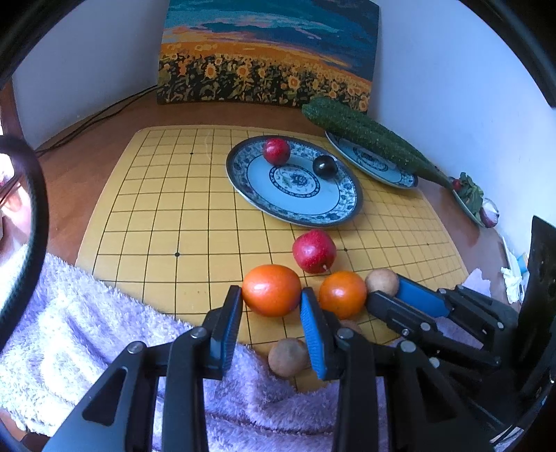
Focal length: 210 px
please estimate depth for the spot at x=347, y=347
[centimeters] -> 6.9
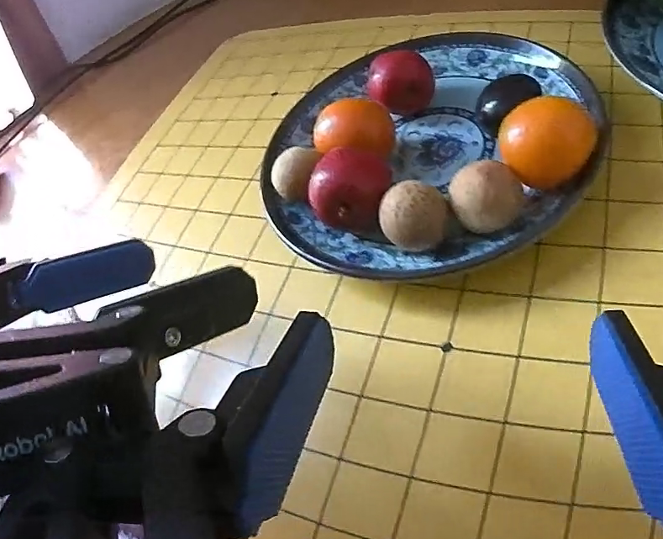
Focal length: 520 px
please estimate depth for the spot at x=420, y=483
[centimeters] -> 14.4
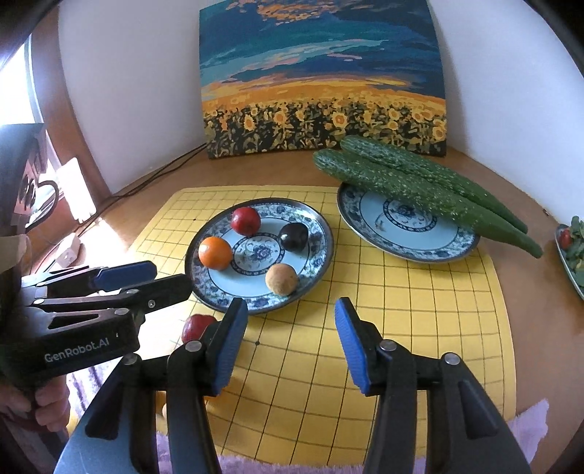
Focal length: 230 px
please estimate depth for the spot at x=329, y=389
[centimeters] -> 13.0
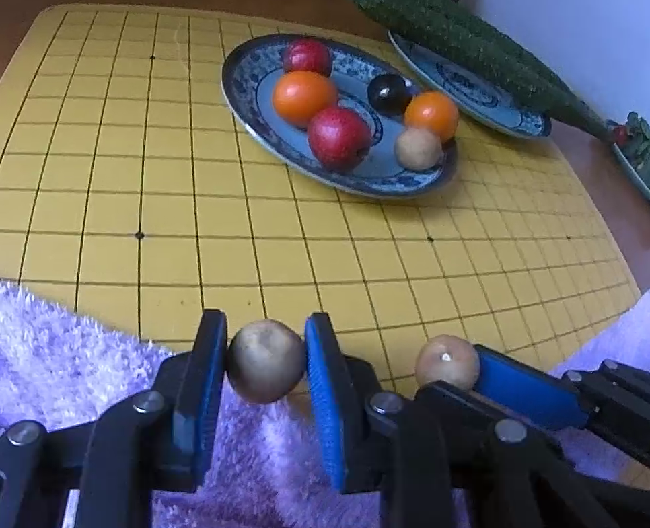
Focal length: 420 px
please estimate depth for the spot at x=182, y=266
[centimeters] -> 15.2
